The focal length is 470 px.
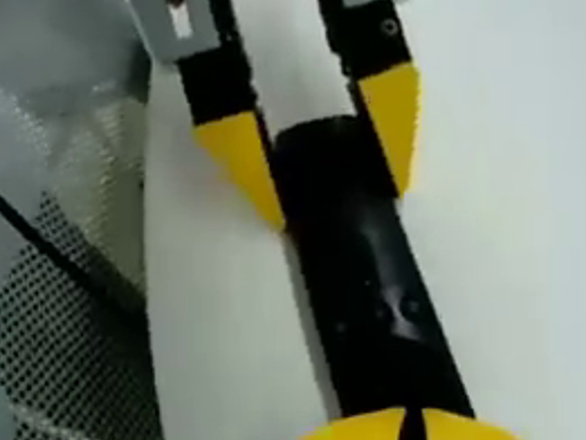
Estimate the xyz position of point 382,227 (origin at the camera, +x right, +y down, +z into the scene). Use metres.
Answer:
(0.030, 0.003, 0.160)

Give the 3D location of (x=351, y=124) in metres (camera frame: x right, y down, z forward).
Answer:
(0.022, -0.037, 0.184)

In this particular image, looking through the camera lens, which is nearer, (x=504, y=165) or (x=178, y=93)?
(x=504, y=165)

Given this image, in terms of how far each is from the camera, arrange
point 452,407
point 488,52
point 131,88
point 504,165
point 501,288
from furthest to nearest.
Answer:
1. point 131,88
2. point 488,52
3. point 504,165
4. point 501,288
5. point 452,407

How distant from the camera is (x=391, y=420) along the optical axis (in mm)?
101

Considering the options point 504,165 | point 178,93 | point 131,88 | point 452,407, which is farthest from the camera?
point 131,88

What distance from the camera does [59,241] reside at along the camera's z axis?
0.211 m

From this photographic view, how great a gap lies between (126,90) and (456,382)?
228mm

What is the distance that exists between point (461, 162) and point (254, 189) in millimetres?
82

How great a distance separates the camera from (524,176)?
6.69 inches

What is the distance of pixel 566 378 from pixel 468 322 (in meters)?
0.039

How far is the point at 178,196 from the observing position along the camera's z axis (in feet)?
0.658

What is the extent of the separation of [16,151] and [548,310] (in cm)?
24.6

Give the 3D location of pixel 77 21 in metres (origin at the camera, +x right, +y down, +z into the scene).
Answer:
(-0.130, -0.107, 0.237)

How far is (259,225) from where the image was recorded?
0.185 meters

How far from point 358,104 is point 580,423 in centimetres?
13.4

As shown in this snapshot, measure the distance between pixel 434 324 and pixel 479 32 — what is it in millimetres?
153

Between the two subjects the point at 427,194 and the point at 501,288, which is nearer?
the point at 501,288

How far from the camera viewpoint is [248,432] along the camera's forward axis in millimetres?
149

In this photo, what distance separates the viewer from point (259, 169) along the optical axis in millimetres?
162

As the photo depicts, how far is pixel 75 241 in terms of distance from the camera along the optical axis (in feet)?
0.705

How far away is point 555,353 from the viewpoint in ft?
0.448

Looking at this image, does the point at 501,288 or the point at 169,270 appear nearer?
the point at 501,288
